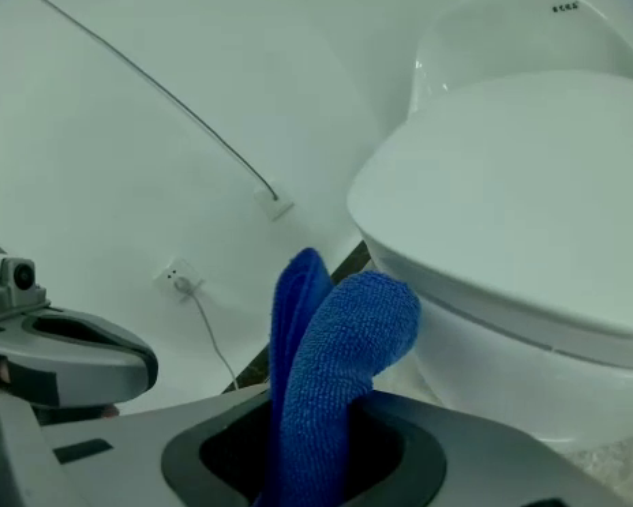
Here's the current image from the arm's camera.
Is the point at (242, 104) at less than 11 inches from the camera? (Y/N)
N
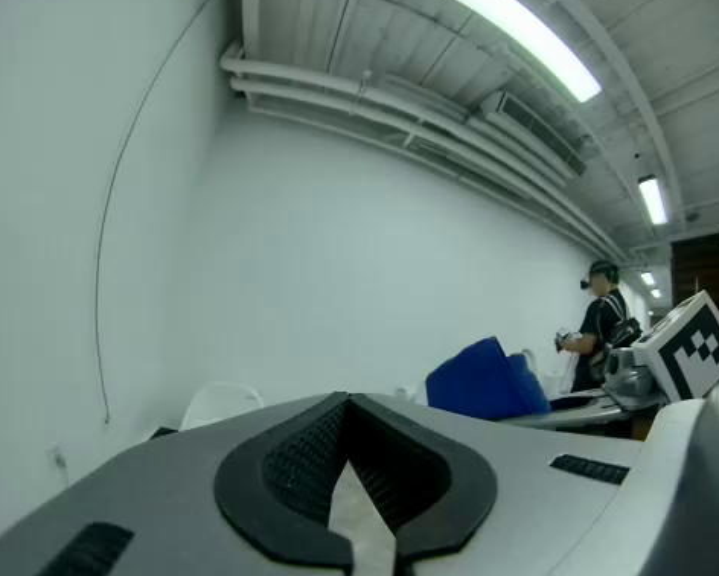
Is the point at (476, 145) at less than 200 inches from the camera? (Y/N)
Y
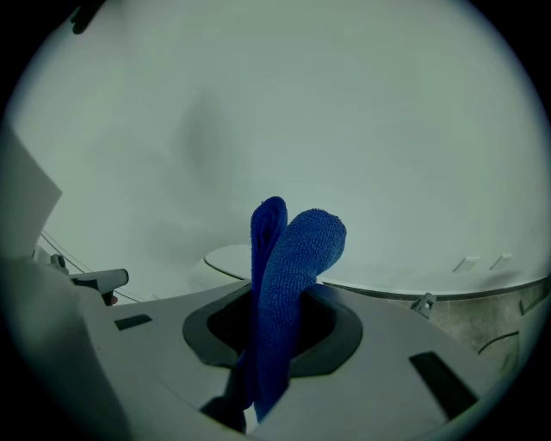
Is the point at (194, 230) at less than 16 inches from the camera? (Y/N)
N
